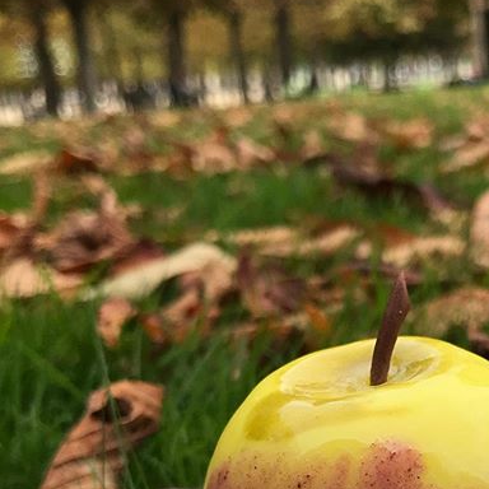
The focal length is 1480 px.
the brown stem near (389, 330) width estimate: 0.004 meters
distance from camera to the brown stem near (389, 330): 0.287 meters
length (the brown stem near (389, 330)): 0.023 meters
